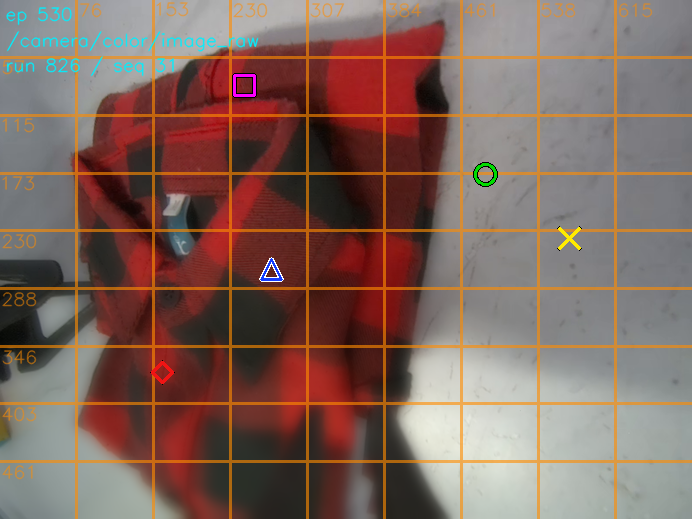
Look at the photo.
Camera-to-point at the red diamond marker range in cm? 15.5 centimetres
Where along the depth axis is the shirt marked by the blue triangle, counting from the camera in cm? 11.6 centimetres
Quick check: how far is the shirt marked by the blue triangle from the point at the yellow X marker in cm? 11.7 centimetres
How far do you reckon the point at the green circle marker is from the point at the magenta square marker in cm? 10.7 centimetres
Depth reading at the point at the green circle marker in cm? 12.4 centimetres
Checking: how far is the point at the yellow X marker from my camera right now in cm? 11.3 centimetres
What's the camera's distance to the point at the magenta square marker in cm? 12.0 centimetres
